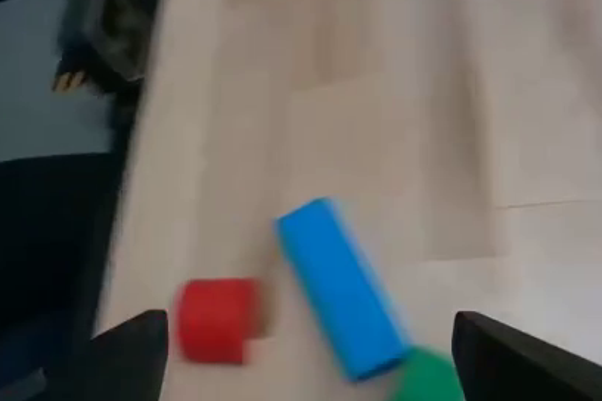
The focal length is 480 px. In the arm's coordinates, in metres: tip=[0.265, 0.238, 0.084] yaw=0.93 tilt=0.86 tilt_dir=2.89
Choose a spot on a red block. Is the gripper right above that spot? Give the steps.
Red block: pixel (219, 307)
Spot straight below the gripper: (377, 373)
Error right in the image ≈ -0.060 m
Error up in the image ≈ 0.029 m
Image right, in the arm's axes = (cos(yaw), sin(yaw)) = (cos(0.93), sin(0.93)) = (0.598, 0.802)
Image up, in the arm's axes = (-sin(yaw), cos(yaw)) = (-0.802, 0.598)
Move = error right · image right + error up · image up = -0.060 · (0.598, 0.802) + 0.029 · (-0.802, 0.598) = (-0.059, -0.031) m
Target = tip + move = (0.265, 0.238) + (-0.059, -0.031) = (0.206, 0.207) m
Length of the move = √((-0.059)² + (-0.031)²) = 0.067 m
Lined up (within 0.02 m)? 0.067 ≥ 0.02, so no
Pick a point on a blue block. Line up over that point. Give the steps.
Blue block: pixel (348, 301)
Spot straight below the gripper: (377, 373)
Error right in the image ≈ -0.008 m
Error up in the image ≈ 0.027 m
Image right, in the arm's axes = (cos(yaw), sin(yaw)) = (cos(0.93), sin(0.93)) = (0.598, 0.802)
Image up, in the arm's axes = (-sin(yaw), cos(yaw)) = (-0.802, 0.598)
Move = error right · image right + error up · image up = -0.008 · (0.598, 0.802) + 0.027 · (-0.802, 0.598) = (-0.026, 0.010) m
Target = tip + move = (0.265, 0.238) + (-0.026, 0.010) = (0.239, 0.248) m
Length of the move = √((-0.026)² + 0.010²) = 0.028 m
Lined up before moving (within 0.02 m)? 0.028 ≥ 0.02, so no
